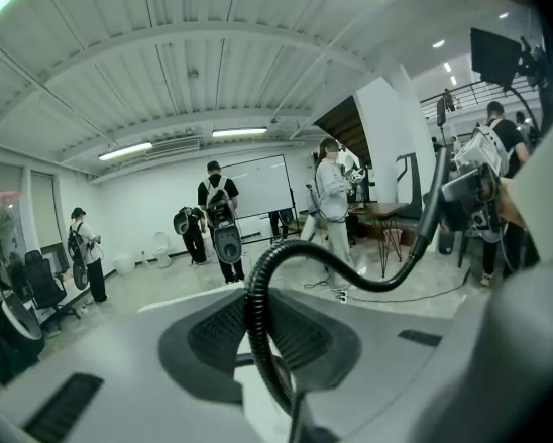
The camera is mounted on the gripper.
Query: What's nearer the camera in this picture, the spot at pixel (151, 176) or the spot at pixel (233, 226)?
Result: The spot at pixel (233, 226)
Query: The spot at pixel (184, 135) or the spot at pixel (235, 170): which one is nearer the camera?
Result: The spot at pixel (235, 170)
Query: In this picture, how far from the camera is the spot at pixel (364, 211), in feet?
Result: 5.3ft
